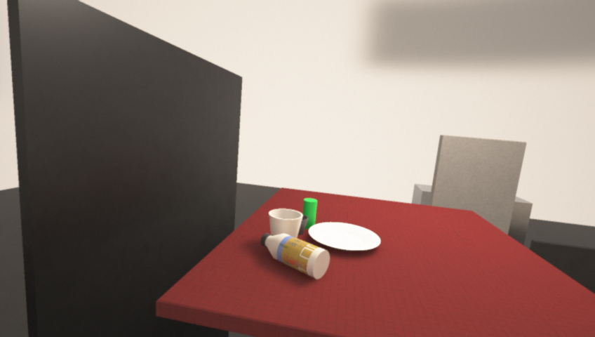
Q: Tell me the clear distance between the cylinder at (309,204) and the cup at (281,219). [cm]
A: 8.7 cm
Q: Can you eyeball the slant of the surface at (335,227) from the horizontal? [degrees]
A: 22 deg
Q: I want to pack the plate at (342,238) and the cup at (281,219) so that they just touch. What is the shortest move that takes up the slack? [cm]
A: 3.7 cm
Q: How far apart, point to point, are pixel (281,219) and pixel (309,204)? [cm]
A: 16.9 cm
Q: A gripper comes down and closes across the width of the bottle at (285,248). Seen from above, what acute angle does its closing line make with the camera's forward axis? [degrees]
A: 39 deg
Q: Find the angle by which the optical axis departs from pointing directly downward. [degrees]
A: 81 deg
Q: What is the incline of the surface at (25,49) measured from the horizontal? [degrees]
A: 90 deg
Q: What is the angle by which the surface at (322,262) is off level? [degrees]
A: 90 deg
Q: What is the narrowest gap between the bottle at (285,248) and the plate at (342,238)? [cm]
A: 7.9 cm
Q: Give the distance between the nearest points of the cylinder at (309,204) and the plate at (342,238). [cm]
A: 1.3 cm
